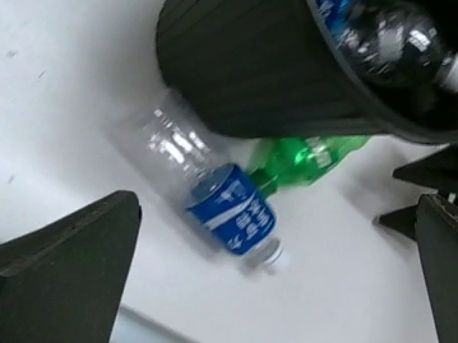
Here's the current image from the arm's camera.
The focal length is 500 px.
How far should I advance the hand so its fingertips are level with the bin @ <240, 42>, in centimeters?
Approx. 18.2 centimeters.
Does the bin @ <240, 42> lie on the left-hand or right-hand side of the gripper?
I'd say left.
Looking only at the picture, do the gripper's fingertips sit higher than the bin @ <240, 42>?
No.
